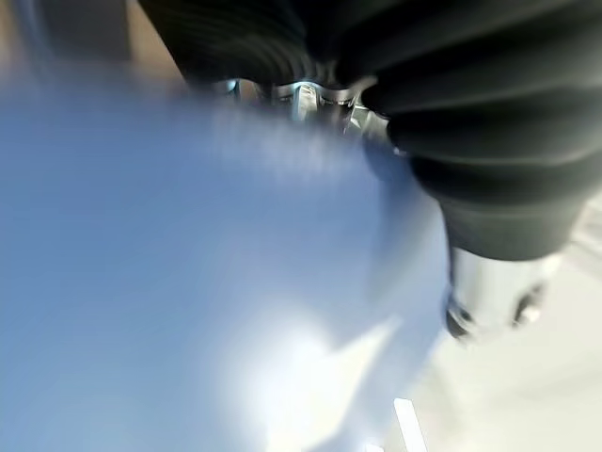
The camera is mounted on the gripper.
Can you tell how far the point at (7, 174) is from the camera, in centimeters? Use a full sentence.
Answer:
Seen from the camera, the point at (7, 174) lies at a depth of 4.7 cm.
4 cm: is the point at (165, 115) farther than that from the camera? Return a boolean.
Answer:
true
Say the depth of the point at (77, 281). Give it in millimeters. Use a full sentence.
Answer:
The point at (77, 281) sits 63 mm from the camera.
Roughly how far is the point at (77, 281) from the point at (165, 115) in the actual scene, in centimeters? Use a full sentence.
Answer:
The distance of the point at (77, 281) from the point at (165, 115) is about 4.0 cm.
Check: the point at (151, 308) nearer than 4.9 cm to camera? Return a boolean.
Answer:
false
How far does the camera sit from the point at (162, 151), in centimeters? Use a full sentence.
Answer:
The z-distance from the camera to the point at (162, 151) is 6.1 cm.
